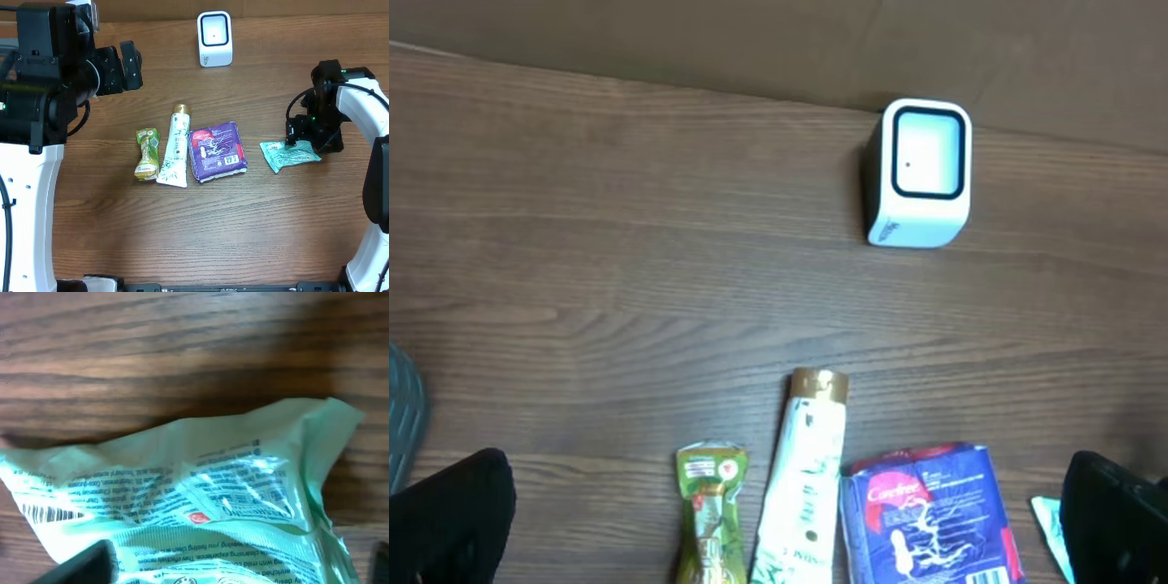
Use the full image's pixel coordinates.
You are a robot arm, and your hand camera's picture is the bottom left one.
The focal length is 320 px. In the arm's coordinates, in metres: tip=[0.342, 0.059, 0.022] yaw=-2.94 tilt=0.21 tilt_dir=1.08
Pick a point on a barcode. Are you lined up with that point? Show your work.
Barcode: pixel (44, 511)
Where the gripper would land: (242, 543)
Error right in the picture ≈ -0.073 m
Error up in the picture ≈ -0.004 m
Picture right, in the arm's axes = (cos(yaw), sin(yaw)) = (cos(-2.94), sin(-2.94)) = (-0.980, -0.200)
Picture up, in the arm's axes = (-sin(yaw), cos(yaw)) = (0.200, -0.980)
Move = error right * picture right + error up * picture up = -0.073 * (-0.980, -0.200) + (-0.004) * (0.200, -0.980) = (0.071, 0.019) m
Target = tip + move = (0.342, 0.059) + (0.071, 0.019) = (0.413, 0.078) m
Distance to move = sqrt(0.071^2 + 0.019^2) = 0.073 m
Lined up (within 0.02 m)? 0.073 >= 0.02, so no
